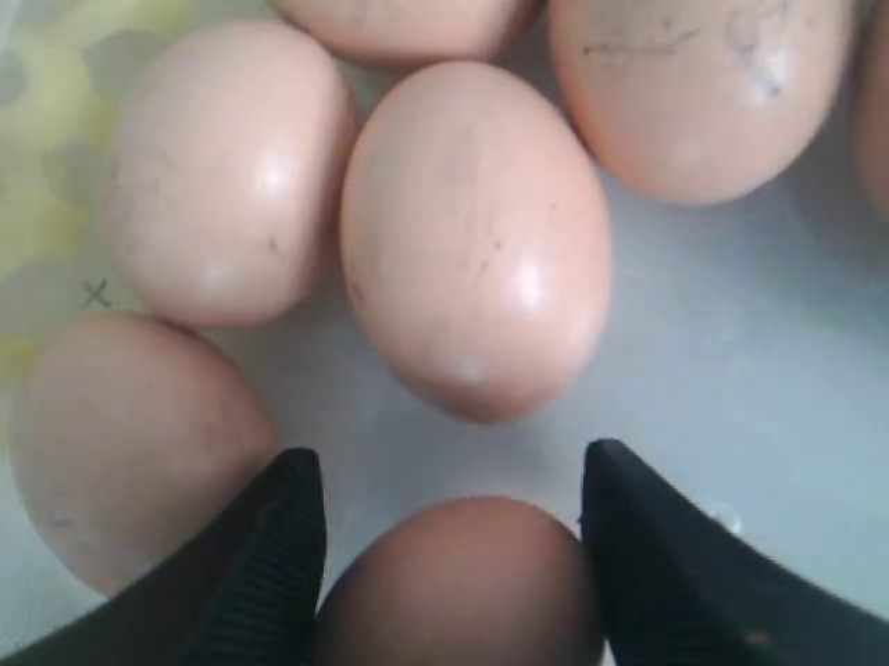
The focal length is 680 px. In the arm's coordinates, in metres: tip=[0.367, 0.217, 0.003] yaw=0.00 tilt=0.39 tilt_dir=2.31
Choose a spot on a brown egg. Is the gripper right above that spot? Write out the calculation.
Brown egg: pixel (479, 582)
Spot straight below the gripper: (451, 497)
Gap right in the picture ~ 0.010 m
Gap up in the picture ~ -0.001 m
Picture right, in the arm's axes = (cos(yaw), sin(yaw)) = (cos(0.00), sin(0.00)) = (1.000, 0.000)
Picture up, in the arm's axes = (-sin(yaw), cos(yaw)) = (0.000, 1.000)
Move = gap right * picture right + gap up * picture up = 0.010 * (1.000, 0.000) + (-0.001) * (0.000, 1.000) = (0.010, -0.001) m
Target = tip + move = (0.367, 0.217) + (0.010, -0.001) = (0.377, 0.216) m
Length of the move = sqrt(0.010**2 + (-0.001)**2) = 0.010 m
Lined up (within 0.02 m)? 0.010 < 0.02, so yes
